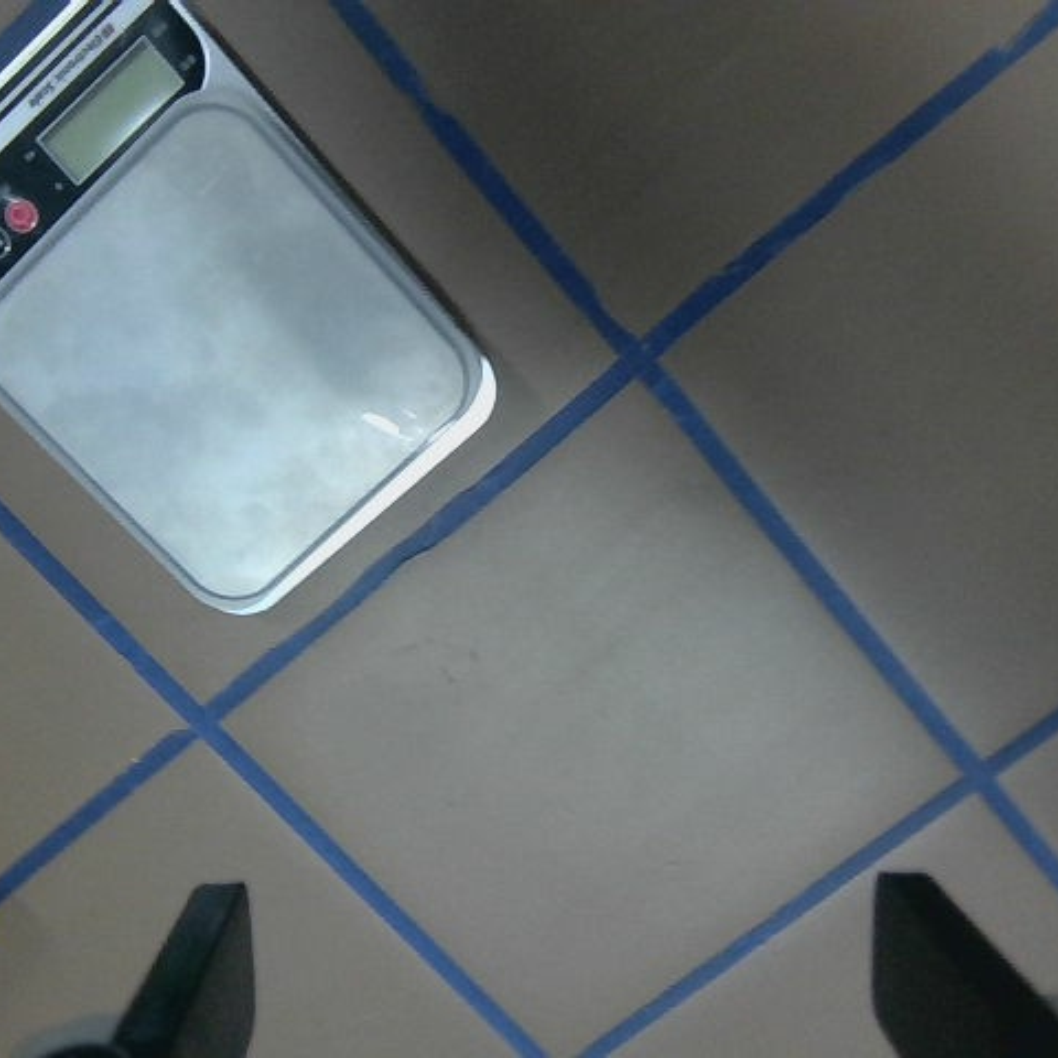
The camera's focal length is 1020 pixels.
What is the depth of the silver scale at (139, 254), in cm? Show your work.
True size ≈ 14.4 cm
Edges: (27, 428), (327, 172)
Size in the image = √((327 - 27)² + (428 - 172)²) = 394 px
Distance = focal length × true size / size in the image = 1020 × 14.4 / 394 = 37.3 cm
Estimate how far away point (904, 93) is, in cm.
38.5
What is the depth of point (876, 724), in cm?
44.3
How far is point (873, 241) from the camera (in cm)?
39.7
